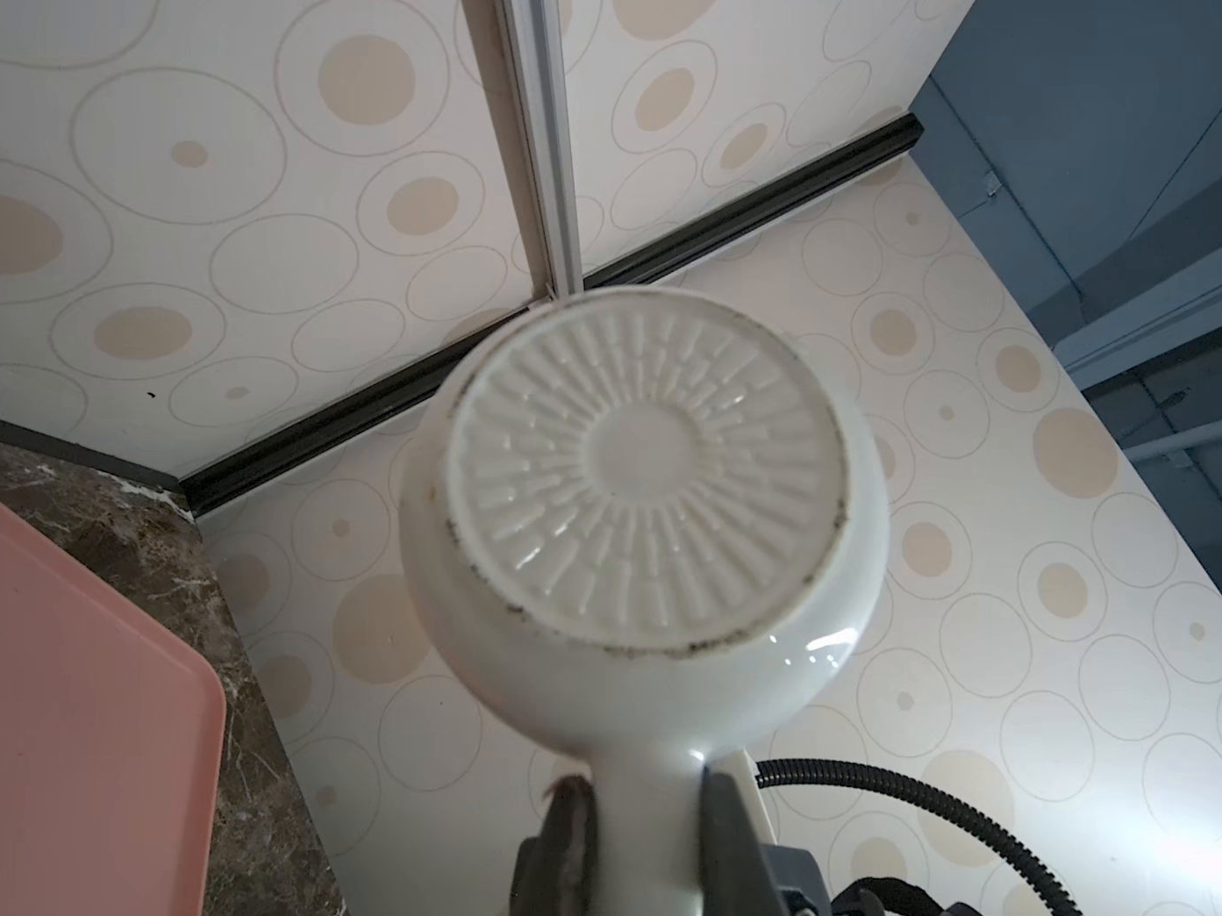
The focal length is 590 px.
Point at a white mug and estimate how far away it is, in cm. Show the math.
Location: (645, 508)
Opposite edges: (400, 531), (794, 711)
Size in pixels = √((794 - 400)² + (711 - 531)²) = 433 px
Actual size ≈ 6.4 cm
Distance = focal length × actual size / size in pixels = 590 × 6.4 / 433 = 8.7 cm
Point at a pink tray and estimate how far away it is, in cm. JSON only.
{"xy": [13, 717], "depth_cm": 30.9}
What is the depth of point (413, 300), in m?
0.57
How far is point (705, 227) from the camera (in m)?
0.72
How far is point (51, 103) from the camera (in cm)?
29.3
